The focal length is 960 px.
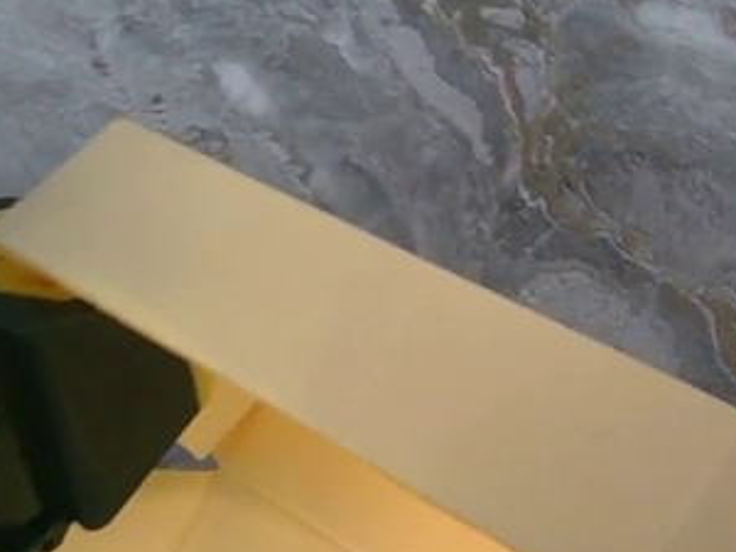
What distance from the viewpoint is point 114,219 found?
7.52 inches

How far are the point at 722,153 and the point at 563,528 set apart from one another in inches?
7.46

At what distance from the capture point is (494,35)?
1.093 feet

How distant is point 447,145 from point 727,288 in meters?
0.104

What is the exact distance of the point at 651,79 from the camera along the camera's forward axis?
12.01 inches

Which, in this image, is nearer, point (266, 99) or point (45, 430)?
point (45, 430)

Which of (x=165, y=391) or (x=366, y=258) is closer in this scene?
(x=366, y=258)

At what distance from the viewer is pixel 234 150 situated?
34.9 centimetres

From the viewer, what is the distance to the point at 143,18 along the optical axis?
393 millimetres

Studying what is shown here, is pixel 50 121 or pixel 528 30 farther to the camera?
pixel 50 121

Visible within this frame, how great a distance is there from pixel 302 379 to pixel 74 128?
0.833 ft

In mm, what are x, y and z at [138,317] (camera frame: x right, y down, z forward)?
(-39, 8, 173)

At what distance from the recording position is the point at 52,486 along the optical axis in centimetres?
20.9

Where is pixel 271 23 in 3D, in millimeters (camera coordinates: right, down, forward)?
(-34, -93, 370)

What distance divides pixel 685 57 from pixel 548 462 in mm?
207

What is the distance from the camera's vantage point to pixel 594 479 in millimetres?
135

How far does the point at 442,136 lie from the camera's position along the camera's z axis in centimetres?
32.2

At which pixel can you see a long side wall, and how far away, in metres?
[447,386], 0.151 metres
